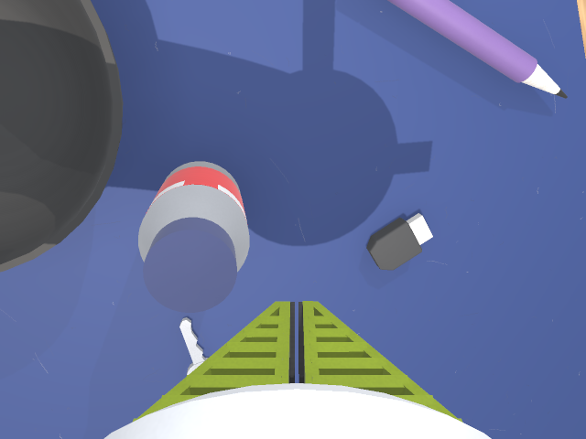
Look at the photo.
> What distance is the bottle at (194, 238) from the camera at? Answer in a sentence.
The distance between the lens and the bottle at (194, 238) is 126 millimetres.
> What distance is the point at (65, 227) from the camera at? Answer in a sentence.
The distance between the lens and the point at (65, 227) is 156 millimetres.
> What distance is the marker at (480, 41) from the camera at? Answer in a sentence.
The distance between the lens and the marker at (480, 41) is 198 millimetres.
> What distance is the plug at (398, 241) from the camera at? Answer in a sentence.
The distance between the lens and the plug at (398, 241) is 229 millimetres.
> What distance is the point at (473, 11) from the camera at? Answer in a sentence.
The distance between the lens and the point at (473, 11) is 206 millimetres.
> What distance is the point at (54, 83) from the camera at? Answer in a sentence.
The distance between the lens and the point at (54, 83) is 178 millimetres.
